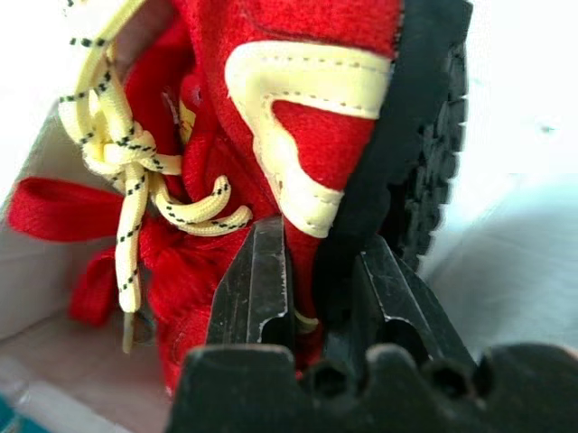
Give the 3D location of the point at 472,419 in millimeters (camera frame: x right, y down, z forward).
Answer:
(26, 29, 49)

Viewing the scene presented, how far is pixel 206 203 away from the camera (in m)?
0.107

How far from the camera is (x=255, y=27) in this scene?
0.064 m

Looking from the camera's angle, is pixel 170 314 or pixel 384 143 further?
pixel 170 314

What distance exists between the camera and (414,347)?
6.3 cm

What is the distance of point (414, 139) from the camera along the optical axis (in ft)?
0.223

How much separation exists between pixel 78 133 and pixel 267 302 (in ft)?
0.192

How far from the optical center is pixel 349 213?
0.072 m

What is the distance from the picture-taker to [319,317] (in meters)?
0.088

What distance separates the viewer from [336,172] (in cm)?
6.4

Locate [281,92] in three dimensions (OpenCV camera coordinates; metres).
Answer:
(-0.001, -0.022, 0.065)

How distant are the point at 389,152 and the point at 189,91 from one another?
0.219 feet

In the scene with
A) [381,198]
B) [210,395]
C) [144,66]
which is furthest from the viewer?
[144,66]

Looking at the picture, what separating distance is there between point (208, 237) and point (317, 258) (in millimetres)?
50

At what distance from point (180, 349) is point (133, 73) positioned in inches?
3.27

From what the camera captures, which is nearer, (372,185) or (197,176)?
(372,185)

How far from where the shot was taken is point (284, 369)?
5.5 centimetres

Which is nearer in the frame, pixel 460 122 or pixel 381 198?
pixel 381 198

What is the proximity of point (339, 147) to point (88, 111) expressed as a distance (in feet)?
0.187

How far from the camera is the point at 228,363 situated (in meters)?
0.055

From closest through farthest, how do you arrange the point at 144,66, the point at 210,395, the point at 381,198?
1. the point at 210,395
2. the point at 381,198
3. the point at 144,66

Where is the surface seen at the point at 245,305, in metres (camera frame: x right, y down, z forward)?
(-0.007, 0.016, 0.065)

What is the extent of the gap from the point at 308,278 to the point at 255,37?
0.162 ft
